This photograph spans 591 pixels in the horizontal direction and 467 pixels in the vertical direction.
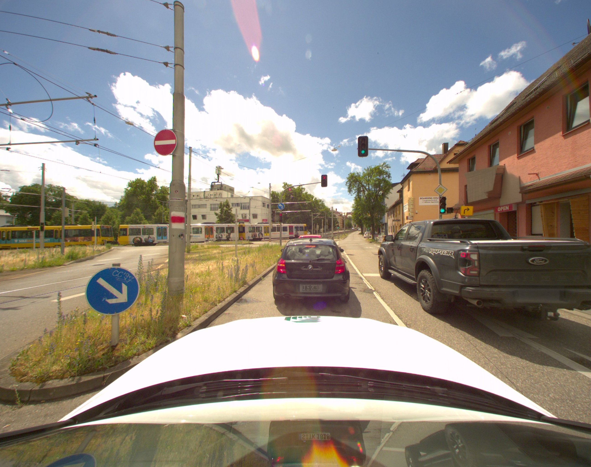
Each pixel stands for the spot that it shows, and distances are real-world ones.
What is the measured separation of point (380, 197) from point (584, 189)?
30.7 metres

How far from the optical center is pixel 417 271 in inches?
194

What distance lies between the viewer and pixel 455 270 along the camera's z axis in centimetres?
336

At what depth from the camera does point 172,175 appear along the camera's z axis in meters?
5.06

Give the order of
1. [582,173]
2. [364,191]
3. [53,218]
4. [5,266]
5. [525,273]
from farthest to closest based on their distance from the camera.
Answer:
[53,218]
[364,191]
[5,266]
[582,173]
[525,273]

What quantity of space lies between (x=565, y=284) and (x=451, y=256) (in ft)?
3.89

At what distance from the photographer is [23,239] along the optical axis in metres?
32.4

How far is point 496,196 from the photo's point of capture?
999 cm

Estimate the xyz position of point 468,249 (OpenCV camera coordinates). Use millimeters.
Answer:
(2456, 242, 3217)

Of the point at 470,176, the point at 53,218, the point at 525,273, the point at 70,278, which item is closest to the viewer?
the point at 525,273

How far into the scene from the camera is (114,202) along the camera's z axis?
69.1m

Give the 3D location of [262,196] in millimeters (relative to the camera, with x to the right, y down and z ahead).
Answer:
(-11662, -11034, 69376)

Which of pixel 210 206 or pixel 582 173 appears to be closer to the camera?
pixel 582 173

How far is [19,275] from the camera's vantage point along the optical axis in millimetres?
8726

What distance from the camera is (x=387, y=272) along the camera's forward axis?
6.83m

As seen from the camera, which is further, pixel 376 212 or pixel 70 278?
pixel 376 212

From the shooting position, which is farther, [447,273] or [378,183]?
[378,183]

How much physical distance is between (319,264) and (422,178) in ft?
87.8

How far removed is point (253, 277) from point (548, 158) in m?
11.7

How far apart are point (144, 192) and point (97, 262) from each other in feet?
221

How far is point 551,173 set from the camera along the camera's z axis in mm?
8234

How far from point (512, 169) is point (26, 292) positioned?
18.4m

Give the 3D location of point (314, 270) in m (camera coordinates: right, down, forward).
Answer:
(0.31, 0.75, 4.46)
